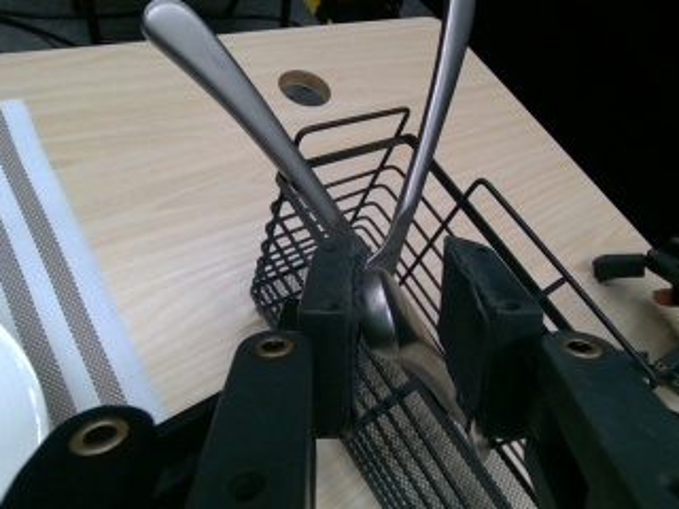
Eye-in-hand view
Prompt: what depth is the point at (75, 155) at
Give it in inches. Roughly is fine. Answer in a sentence.
Response: The point at (75, 155) is at a depth of 13 inches.

Prompt: what depth is the point at (495, 179) at
Give it in inches. Roughly is fine. Answer in a sentence.
Response: The point at (495, 179) is at a depth of 17 inches.

Prompt: what depth is the point at (461, 183) at
Give it in inches. Roughly is fine. Answer in a sentence.
Response: The point at (461, 183) is at a depth of 16 inches.

Prompt: what depth is the point at (73, 26) at
Give it in inches. Roughly is fine. Answer in a sentence.
Response: The point at (73, 26) is at a depth of 50 inches.

Prompt: what depth is the point at (291, 117) at
Give it in inches. Roughly is fine. Answer in a sentence.
Response: The point at (291, 117) is at a depth of 16 inches.

Prompt: what depth is the point at (83, 151) at
Give it in inches. Roughly is fine. Answer in a sentence.
Response: The point at (83, 151) is at a depth of 13 inches.

Prompt: How far are the point at (495, 179) and the point at (73, 26) from each other (inches)? Roughly is fine. Answer in a sentence.
Response: In the real scene, the point at (495, 179) and the point at (73, 26) are separated by 52 inches, point to point.

Prompt: Looking at this photo, what's the depth of the point at (675, 442) (inches)? Roughly is fine. Answer in a sentence.
Response: The distance between the lens and the point at (675, 442) is 2 inches.

